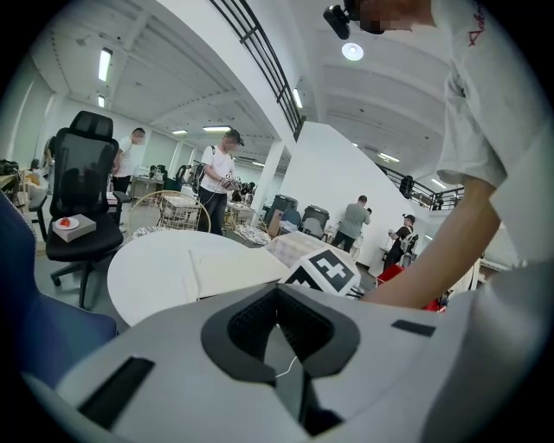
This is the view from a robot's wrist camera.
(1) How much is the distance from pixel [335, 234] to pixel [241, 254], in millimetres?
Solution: 3194 mm.
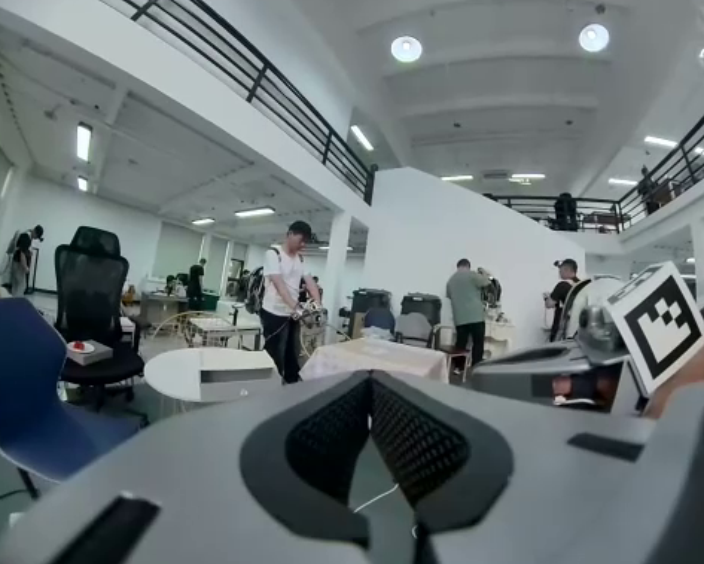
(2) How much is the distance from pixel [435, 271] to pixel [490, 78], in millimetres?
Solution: 4661 mm.
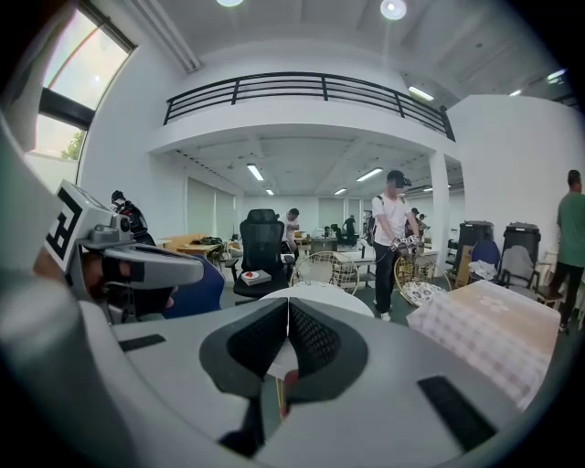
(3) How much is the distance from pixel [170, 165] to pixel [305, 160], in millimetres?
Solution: 3205 mm.
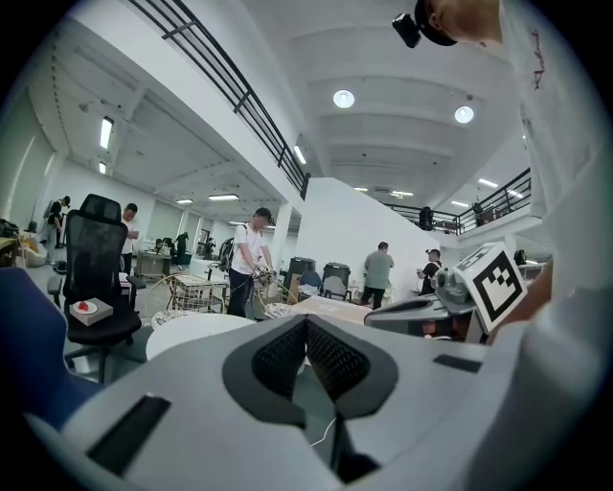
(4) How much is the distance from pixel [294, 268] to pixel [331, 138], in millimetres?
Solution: 5240 mm.
